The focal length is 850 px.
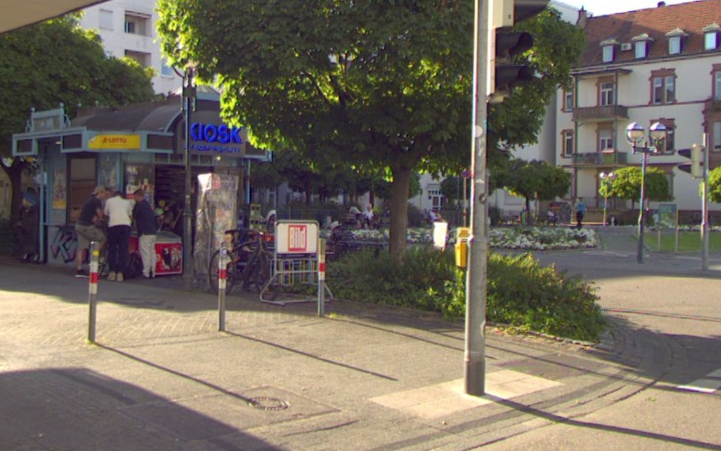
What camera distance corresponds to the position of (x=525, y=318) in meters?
10.6

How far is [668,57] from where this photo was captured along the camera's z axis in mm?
76447

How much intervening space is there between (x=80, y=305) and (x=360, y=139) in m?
4.65

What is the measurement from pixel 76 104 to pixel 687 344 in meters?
14.5

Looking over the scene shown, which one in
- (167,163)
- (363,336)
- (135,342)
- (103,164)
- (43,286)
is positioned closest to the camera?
(135,342)

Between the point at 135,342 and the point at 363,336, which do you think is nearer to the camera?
the point at 135,342

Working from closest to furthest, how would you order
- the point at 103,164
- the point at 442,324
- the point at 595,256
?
1. the point at 442,324
2. the point at 103,164
3. the point at 595,256

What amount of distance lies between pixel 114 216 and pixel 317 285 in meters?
4.51

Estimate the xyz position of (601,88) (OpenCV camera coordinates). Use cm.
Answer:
(2088, -1175, 8003)

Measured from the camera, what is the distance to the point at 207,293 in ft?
40.3

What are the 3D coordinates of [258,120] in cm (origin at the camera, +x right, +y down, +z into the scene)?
(-154, -151, 1268)

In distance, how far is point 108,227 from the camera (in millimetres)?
15056

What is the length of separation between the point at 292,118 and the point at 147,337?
5.34m

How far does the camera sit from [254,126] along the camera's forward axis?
12.6m

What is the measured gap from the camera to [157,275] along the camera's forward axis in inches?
630

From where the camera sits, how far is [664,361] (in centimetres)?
927

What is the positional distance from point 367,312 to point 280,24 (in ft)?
11.8

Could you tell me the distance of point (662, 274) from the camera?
20909 millimetres

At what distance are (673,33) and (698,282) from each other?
63.3 meters

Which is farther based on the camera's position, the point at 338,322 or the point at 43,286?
the point at 43,286

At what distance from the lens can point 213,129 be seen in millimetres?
16857

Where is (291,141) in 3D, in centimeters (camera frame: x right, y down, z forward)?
(-121, -138, 1455)
